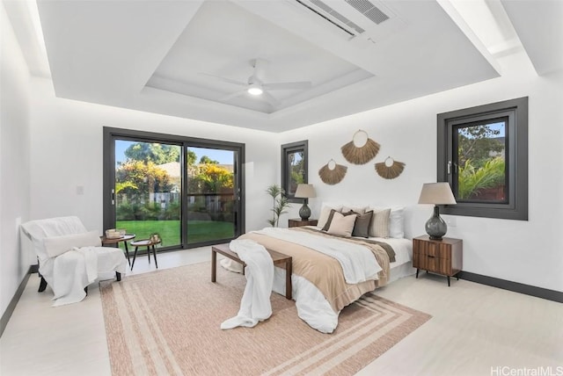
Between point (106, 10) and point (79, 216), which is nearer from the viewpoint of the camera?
point (106, 10)

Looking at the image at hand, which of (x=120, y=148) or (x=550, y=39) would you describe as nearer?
(x=550, y=39)

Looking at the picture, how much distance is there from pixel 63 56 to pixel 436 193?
14.8 ft

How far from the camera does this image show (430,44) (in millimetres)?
2543

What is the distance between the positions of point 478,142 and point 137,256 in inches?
223

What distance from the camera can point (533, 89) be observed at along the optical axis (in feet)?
10.2

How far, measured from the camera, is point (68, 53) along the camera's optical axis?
8.79 feet

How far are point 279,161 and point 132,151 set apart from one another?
3273 millimetres

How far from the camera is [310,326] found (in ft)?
8.00

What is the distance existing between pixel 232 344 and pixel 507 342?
88.0 inches

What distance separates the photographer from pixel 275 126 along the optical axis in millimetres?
5902

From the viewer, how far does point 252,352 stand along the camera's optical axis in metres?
2.07

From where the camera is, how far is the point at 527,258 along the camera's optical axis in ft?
10.3

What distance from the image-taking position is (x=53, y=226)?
3.32 m

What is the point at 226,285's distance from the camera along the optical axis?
3.45 meters

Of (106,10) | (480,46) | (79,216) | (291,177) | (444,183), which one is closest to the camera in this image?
(106,10)

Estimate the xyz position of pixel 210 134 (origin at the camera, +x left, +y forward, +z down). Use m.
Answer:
(1.50, 5.74, -1.13)

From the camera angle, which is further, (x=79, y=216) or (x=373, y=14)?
(x=79, y=216)

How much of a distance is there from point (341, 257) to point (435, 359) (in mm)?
1154

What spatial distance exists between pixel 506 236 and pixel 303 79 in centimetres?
339

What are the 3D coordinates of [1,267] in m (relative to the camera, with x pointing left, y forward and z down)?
(2.49, 2.40, 0.71)

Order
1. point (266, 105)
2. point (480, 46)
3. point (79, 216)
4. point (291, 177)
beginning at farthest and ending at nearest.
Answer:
point (291, 177), point (266, 105), point (79, 216), point (480, 46)

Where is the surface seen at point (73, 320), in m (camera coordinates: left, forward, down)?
(1.98, 2.57, 1.26)
